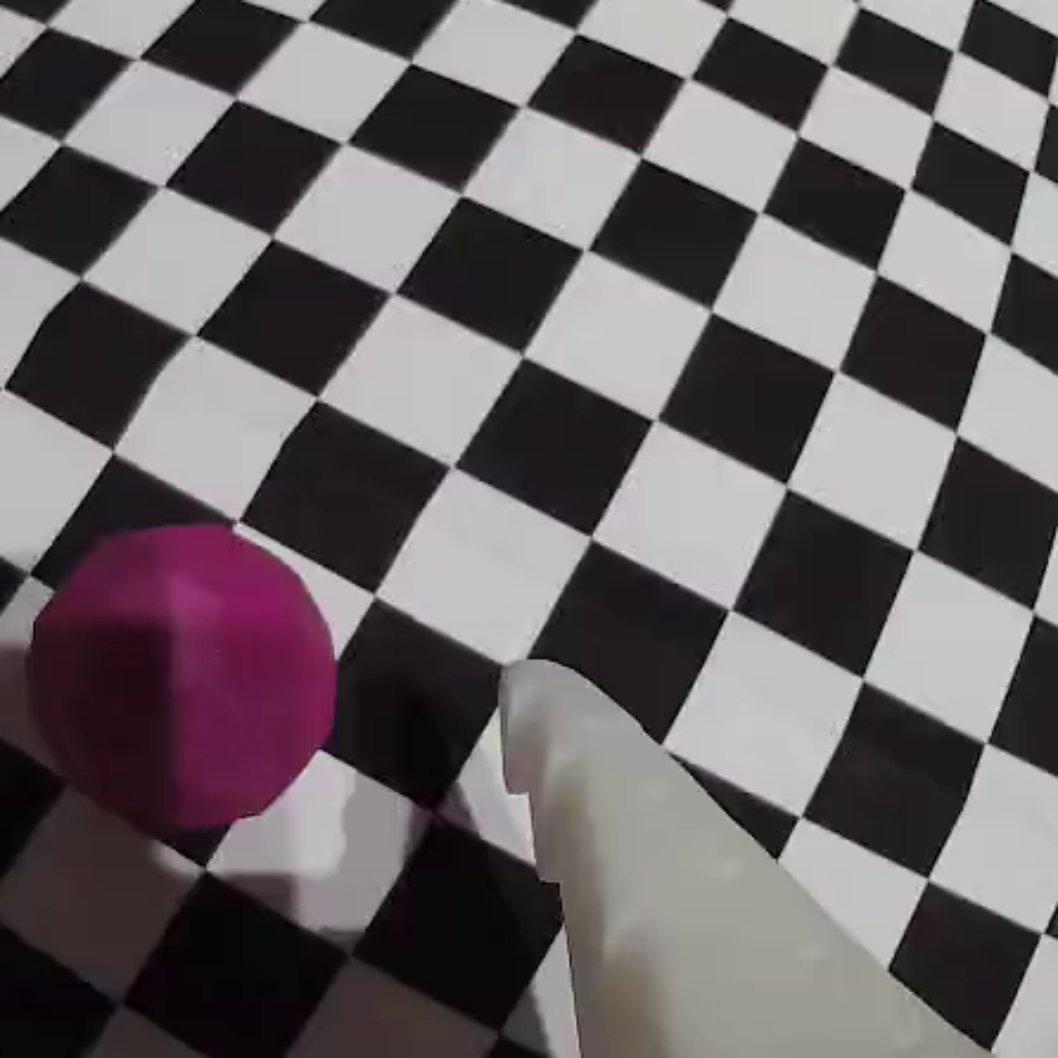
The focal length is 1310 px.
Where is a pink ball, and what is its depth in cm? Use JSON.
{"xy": [181, 653], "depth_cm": 12.8}
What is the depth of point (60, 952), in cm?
14.3
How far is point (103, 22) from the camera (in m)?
0.205
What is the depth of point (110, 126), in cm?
19.5
